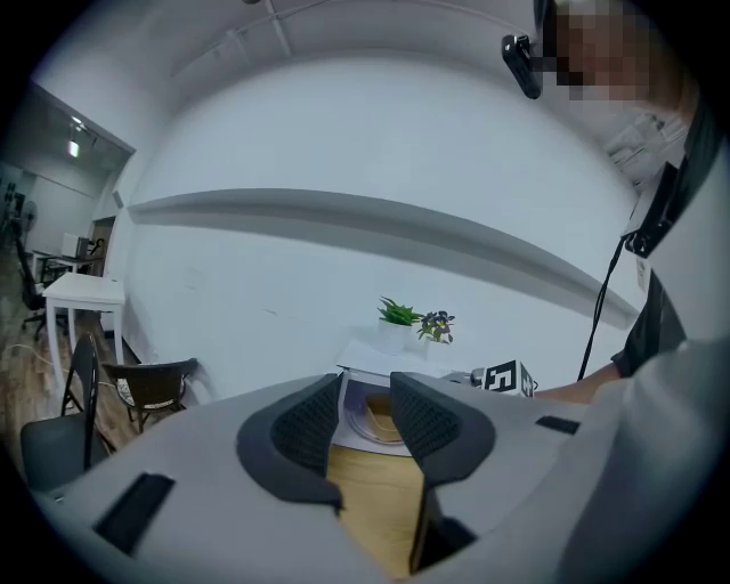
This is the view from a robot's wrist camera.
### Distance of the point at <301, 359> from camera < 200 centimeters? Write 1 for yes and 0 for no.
1

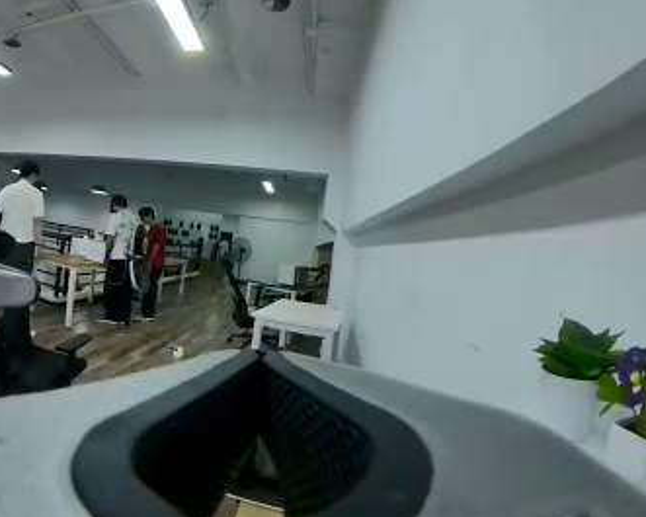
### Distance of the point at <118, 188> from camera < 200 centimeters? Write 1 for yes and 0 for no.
0

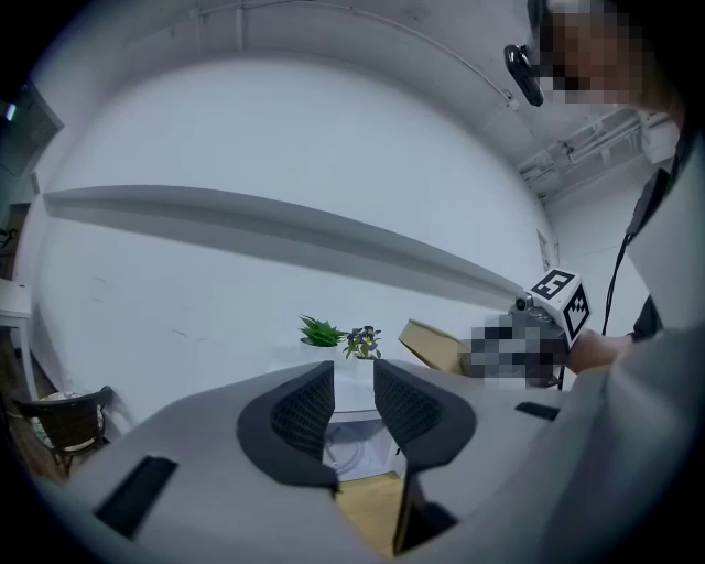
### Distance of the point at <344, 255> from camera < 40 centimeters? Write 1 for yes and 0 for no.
0

